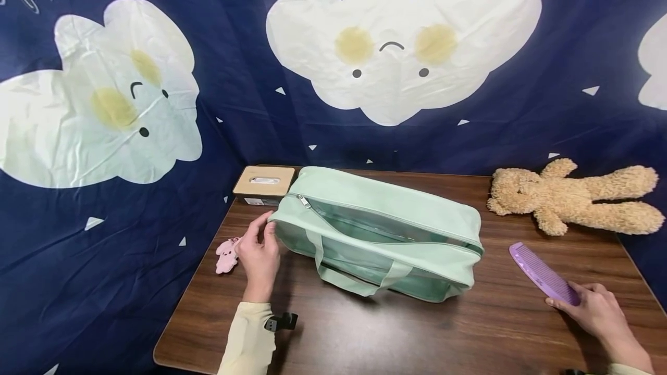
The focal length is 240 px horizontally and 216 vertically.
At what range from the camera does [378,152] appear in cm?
71.4

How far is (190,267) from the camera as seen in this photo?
602 millimetres

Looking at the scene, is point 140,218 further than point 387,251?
Yes

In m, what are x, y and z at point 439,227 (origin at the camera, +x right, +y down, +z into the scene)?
(0.152, 0.070, 0.380)

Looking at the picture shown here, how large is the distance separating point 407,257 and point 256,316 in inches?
9.78

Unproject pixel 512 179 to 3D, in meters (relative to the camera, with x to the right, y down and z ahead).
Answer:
(0.431, -0.020, 0.618)

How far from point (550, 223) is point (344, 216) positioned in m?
0.49

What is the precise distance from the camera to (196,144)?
582mm

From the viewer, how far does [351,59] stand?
1.605ft

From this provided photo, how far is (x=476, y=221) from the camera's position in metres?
0.40

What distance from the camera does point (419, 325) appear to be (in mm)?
500

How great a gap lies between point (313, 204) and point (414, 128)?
34.3 centimetres

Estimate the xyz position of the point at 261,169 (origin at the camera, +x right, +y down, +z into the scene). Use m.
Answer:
(-0.244, -0.056, 0.741)

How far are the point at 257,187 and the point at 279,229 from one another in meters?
0.25

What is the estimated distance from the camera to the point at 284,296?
1.823ft

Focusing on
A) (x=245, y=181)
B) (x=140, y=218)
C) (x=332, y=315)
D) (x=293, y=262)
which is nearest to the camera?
(x=140, y=218)

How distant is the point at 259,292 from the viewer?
391 mm

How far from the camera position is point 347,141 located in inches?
27.09

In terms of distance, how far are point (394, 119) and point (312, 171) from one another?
27.2 centimetres

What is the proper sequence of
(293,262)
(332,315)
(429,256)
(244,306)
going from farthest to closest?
(293,262)
(332,315)
(244,306)
(429,256)

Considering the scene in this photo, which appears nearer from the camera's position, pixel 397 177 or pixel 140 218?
pixel 140 218

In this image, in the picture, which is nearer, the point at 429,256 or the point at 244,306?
the point at 429,256

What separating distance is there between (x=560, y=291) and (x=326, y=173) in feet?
1.85
